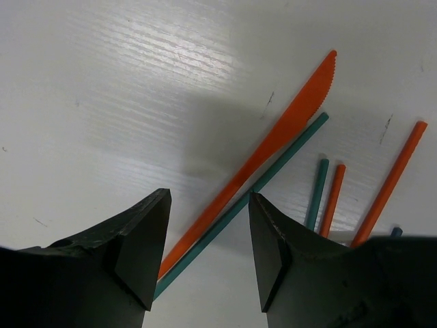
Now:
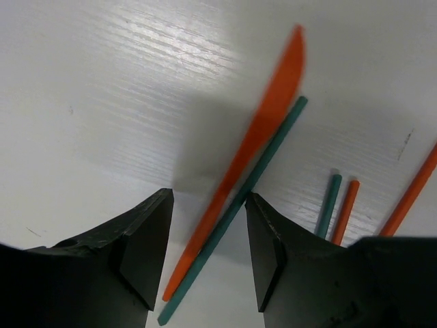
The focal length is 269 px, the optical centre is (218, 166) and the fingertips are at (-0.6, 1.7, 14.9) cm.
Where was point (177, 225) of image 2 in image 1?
[178, 214]
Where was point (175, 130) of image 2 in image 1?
[175, 120]
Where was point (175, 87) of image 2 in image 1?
[173, 80]
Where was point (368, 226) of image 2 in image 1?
[355, 208]
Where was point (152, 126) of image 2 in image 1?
[154, 117]
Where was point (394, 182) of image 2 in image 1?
[377, 165]
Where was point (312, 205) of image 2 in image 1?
[302, 189]
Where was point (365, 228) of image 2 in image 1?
[353, 210]
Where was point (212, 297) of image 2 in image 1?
[208, 285]
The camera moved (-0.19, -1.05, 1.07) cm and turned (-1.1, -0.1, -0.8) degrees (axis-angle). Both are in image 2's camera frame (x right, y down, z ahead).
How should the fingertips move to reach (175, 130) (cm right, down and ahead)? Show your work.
In image 1: (175, 120)
Lens distortion: small
Without the rotation = (175, 120) rotated by (1.1, 0.1, 0.8) degrees = (176, 114)
Parallax in y = 114 - 130 = -16 px
Pixels from centre = 114 - 166 = -52 px
Depth = (focal length * move down - pixels from centre * move ahead) / parallax = (269 * (-1.05) - (-52) * 1.07) / (-16) = (-282.45 - (-55.64)) / (-16) = -226.81 / (-16) = 14.2 cm
Right of the camera = (x - centre x) * depth / focal length = (175 - 218) * 14.2 / 269 = -2.3 cm
Down from the camera = (y - centre y) * depth / focal length = (130 - 166) * 14.2 / 269 = -1.9 cm
From the fingertips = (right, down, depth) - fingertips = (-2.3, -1.9, 14.2) - (-0.6, 1.7, 14.9) = (-1.7, -3.6, -0.7) cm
Would the fingertips close on that exact spot? no
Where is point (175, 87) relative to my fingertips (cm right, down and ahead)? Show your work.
In image 1: (173, 80)
Lens distortion: small
Without the rotation = (173, 80) rotated by (1.1, 0.1, 0.8) degrees = (174, 74)
Parallax in y = 74 - 87 = -13 px
Pixels from centre = 74 - 166 = -92 px
Depth = (focal length * move down - pixels from centre * move ahead) / parallax = (269 * (-1.05) - (-92) * 1.07) / (-13) = (-282.45 - (-98.44)) / (-13) = -184.01 / (-13) = 14.2 cm
Right of the camera = (x - centre x) * depth / focal length = (175 - 218) * 14.2 / 269 = -2.3 cm
Down from the camera = (y - centre y) * depth / focal length = (87 - 166) * 14.2 / 269 = -4.2 cm
From the fingertips = (right, down, depth) - fingertips = (-2.3, -4.2, 14.2) - (-0.6, 1.7, 14.9) = (-1.7, -5.9, -0.7) cm
Would the fingertips close on that exact spot? no
